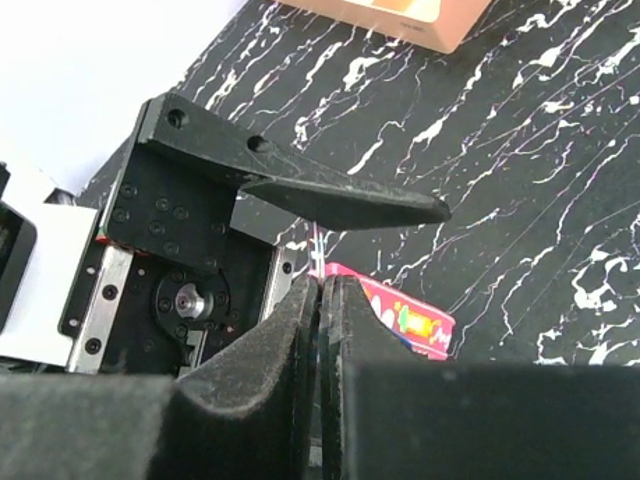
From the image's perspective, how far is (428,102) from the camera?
0.468m

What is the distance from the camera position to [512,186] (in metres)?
0.392

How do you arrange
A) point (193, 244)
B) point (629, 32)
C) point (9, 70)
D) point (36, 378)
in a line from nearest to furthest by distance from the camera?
point (36, 378), point (193, 244), point (629, 32), point (9, 70)

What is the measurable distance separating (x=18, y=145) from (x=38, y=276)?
1.877 ft

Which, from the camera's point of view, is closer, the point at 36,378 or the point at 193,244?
the point at 36,378

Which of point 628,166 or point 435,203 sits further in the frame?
point 628,166

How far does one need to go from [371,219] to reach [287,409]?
15.4 centimetres

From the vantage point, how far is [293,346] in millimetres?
95

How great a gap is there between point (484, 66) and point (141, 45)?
0.449 m

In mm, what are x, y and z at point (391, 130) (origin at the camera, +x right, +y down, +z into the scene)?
(63, -97, 479)

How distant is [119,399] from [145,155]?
0.643 ft

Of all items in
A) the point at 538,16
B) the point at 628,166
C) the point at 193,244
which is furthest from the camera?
the point at 538,16

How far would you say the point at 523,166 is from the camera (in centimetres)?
39.3

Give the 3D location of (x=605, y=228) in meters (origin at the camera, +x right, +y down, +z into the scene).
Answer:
(0.185, -0.008, 0.343)

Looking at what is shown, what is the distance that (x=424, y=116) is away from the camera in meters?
0.464

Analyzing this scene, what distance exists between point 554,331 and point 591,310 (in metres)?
0.026

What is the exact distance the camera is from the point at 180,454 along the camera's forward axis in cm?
4.1

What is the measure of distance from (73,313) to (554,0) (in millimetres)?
429

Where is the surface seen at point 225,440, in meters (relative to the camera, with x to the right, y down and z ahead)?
(-0.008, 0.017, 0.048)

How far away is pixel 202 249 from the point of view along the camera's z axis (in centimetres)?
23.0

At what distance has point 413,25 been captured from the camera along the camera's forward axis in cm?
47.3

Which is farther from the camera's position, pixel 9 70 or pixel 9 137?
pixel 9 137

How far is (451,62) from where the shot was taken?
0.472 metres
